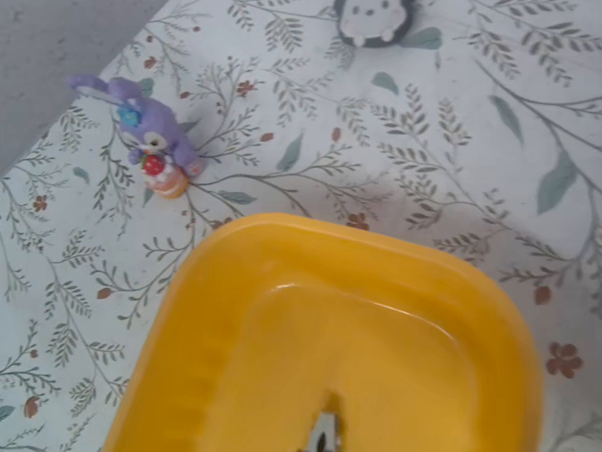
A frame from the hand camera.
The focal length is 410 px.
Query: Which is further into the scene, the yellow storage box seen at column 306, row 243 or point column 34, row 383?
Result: Point column 34, row 383
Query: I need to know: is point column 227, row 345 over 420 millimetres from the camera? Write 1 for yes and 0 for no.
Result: 0
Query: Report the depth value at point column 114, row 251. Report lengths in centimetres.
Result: 29.8 centimetres
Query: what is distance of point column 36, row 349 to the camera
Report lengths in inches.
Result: 11.3 inches
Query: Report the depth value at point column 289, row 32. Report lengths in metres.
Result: 0.327 metres
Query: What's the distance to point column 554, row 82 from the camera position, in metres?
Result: 0.253 metres
